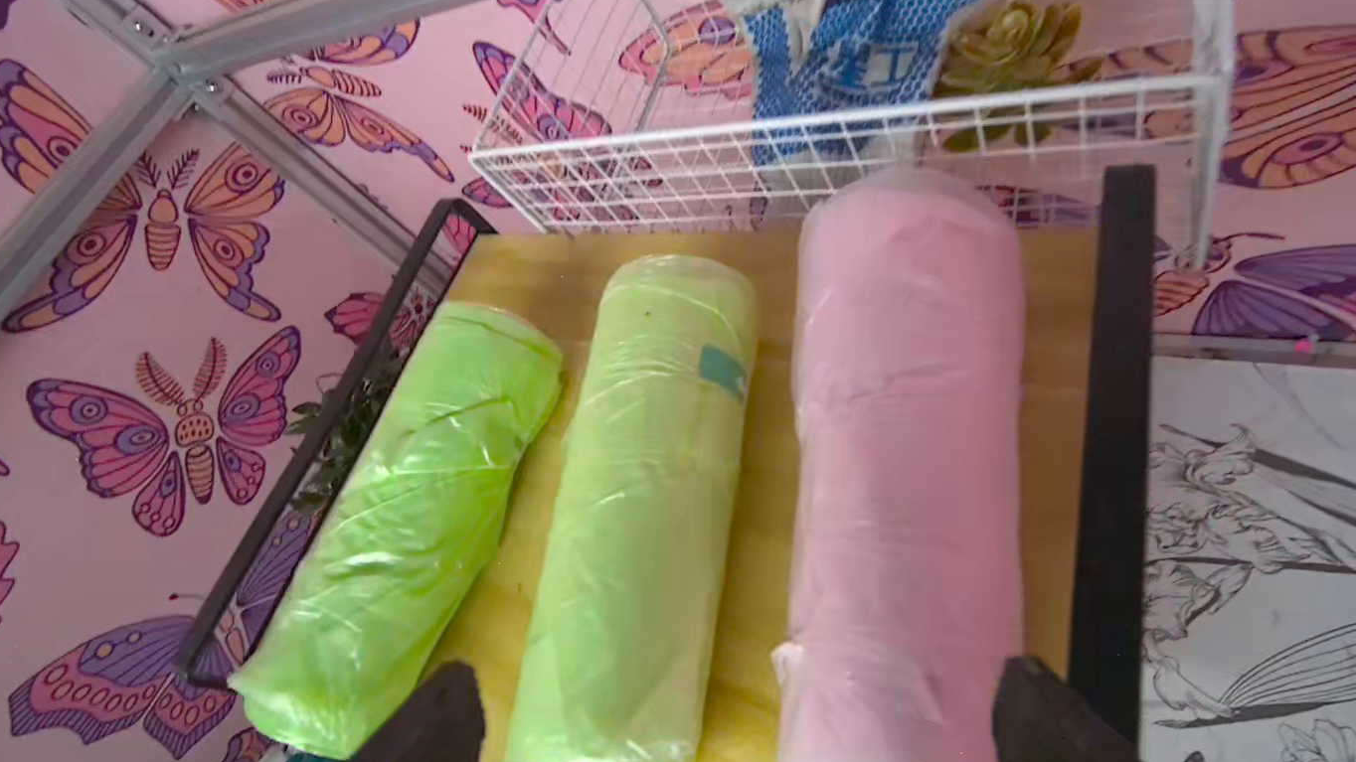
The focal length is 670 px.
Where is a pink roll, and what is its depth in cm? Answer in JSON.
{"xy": [907, 365], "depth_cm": 15.4}
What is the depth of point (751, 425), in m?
0.214
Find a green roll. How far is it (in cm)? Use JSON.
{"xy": [615, 667], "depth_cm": 14.6}
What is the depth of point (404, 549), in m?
0.202
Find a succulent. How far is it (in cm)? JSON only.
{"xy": [1013, 50], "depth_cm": 24.4}
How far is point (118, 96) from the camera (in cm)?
59.1
